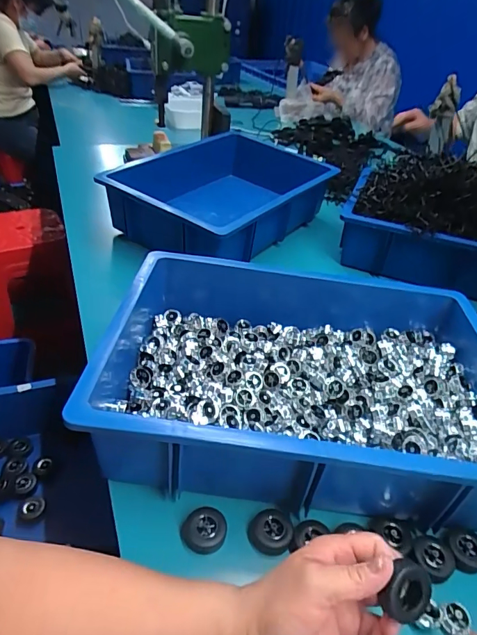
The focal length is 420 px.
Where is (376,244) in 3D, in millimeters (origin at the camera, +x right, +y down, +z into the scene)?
(267, -142, 822)

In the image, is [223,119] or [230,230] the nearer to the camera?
[230,230]

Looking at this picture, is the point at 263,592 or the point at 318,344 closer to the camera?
the point at 263,592

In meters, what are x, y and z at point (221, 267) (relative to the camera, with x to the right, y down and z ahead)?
(-0.025, -0.073, 0.622)

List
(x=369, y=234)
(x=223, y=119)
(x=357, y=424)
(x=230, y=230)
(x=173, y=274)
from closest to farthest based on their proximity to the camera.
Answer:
(x=357, y=424) → (x=173, y=274) → (x=230, y=230) → (x=369, y=234) → (x=223, y=119)

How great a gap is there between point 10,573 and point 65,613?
0.051m

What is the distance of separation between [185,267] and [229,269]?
0.066 m

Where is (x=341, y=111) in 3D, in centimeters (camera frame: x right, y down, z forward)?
(62.5, -125.7, 258.5)

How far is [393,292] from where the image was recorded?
61.3cm

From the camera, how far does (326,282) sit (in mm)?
613

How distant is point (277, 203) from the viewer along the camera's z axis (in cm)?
82.9

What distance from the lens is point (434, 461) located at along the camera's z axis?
14.25 inches

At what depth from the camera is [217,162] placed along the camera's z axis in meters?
1.208

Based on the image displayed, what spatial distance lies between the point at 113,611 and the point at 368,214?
74.8cm

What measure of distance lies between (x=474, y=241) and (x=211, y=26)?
154.9 centimetres

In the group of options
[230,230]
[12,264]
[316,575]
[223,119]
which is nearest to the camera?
[316,575]

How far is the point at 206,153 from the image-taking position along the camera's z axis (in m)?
1.192

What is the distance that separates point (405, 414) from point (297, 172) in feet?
2.676

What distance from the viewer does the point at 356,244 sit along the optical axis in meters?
0.851

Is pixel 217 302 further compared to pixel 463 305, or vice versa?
pixel 217 302

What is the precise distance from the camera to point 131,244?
0.885 metres

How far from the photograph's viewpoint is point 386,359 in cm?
54.9

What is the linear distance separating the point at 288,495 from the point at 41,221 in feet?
5.448
